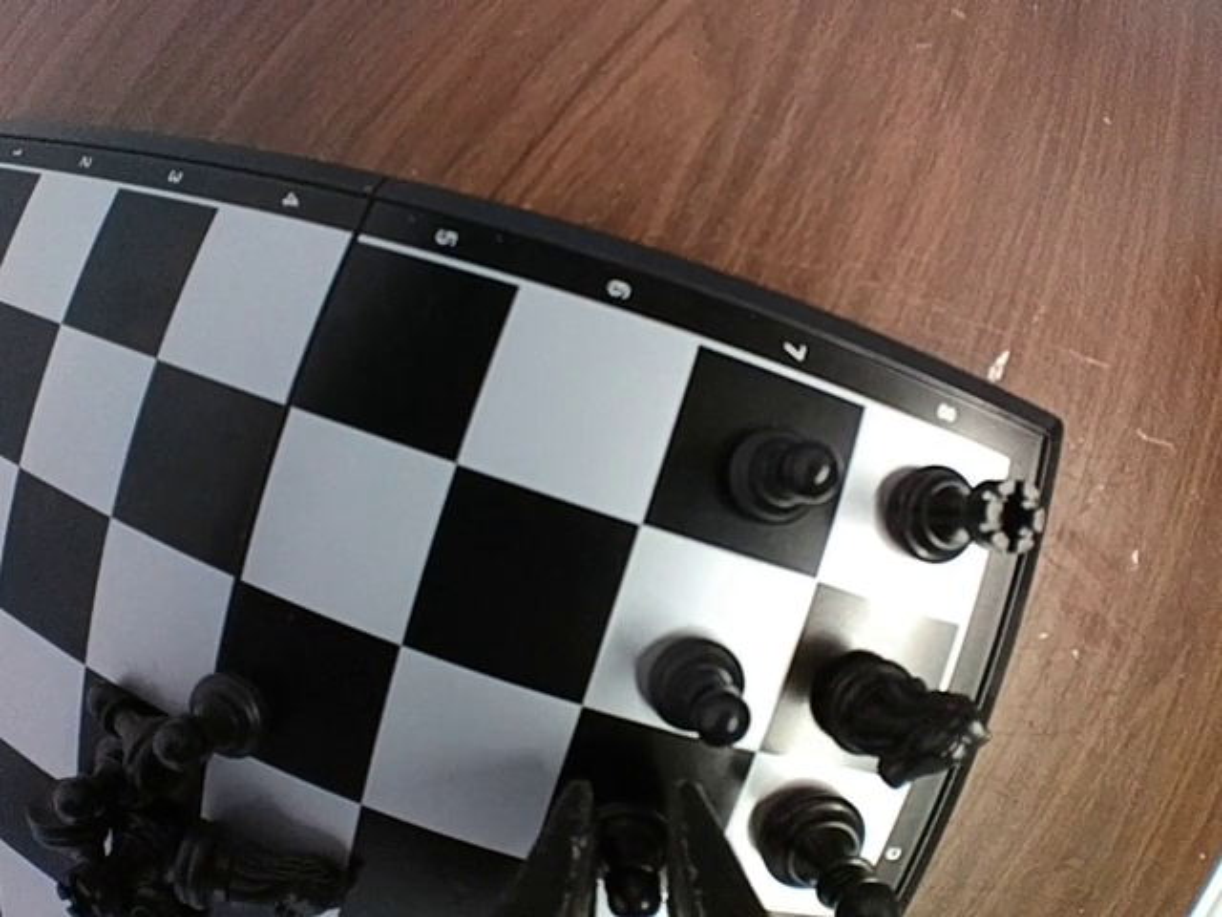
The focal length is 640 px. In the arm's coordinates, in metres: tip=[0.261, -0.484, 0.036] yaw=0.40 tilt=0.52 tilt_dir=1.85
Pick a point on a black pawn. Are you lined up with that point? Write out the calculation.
Black pawn: pixel (722, 715)
Spot straight below the gripper: (633, 792)
Offset right in the image ≈ 0.011 m
Offset up in the image ≈ 0.020 m
Image right, in the arm's axes = (cos(yaw), sin(yaw)) = (cos(0.40), sin(0.40)) = (0.921, 0.389)
Image up, in the arm's axes = (-sin(yaw), cos(yaw)) = (-0.389, 0.921)
Move = offset right * image right + offset up * image up = 0.011 * (0.921, 0.389) + 0.020 * (-0.389, 0.921) = (0.002, 0.023) m
Goal = tip + move = (0.261, -0.484) + (0.002, 0.023) = (0.263, -0.461) m
Length of the move = sqrt(0.002^2 + 0.023^2) = 0.023 m
Lined up (within 0.02 m)? 0.023 >= 0.02, so no
